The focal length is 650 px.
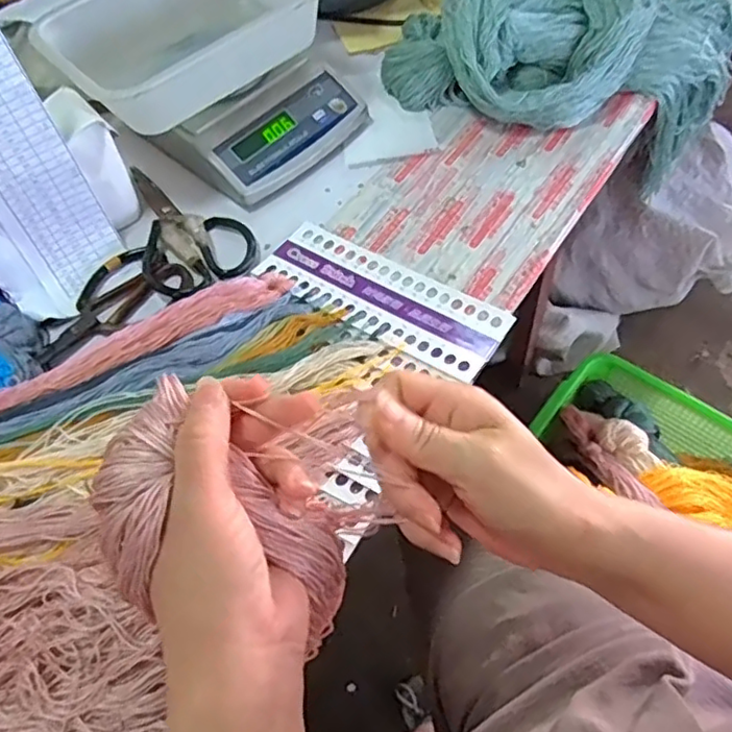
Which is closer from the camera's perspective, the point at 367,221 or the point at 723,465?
the point at 367,221

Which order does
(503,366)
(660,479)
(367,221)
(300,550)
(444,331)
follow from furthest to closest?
(503,366) > (660,479) > (367,221) > (444,331) > (300,550)

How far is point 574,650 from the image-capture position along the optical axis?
0.520m

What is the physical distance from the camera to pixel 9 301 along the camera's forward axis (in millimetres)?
621

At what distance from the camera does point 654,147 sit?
0.775 m

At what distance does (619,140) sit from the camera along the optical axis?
2.210 ft

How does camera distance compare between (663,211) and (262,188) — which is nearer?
(262,188)

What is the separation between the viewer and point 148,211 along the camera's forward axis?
693 mm

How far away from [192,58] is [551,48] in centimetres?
38.3

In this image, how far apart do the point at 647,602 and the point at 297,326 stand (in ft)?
1.162

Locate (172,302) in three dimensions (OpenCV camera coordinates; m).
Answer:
(-0.181, -0.060, 0.608)

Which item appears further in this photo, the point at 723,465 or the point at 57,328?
the point at 723,465

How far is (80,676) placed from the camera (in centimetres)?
41.1

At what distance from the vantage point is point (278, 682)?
262 mm

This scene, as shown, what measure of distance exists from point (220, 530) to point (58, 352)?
413 millimetres

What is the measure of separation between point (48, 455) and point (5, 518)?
51 mm

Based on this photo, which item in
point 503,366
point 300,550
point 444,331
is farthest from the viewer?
point 503,366

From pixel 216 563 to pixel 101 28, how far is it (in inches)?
27.00

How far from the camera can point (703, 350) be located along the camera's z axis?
1237 millimetres

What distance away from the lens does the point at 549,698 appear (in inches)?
19.45

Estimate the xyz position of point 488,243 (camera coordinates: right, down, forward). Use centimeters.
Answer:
(11.9, -11.9, 61.9)

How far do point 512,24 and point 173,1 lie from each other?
0.386 metres

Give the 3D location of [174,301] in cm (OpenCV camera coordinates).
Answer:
(-18.0, -6.1, 61.0)
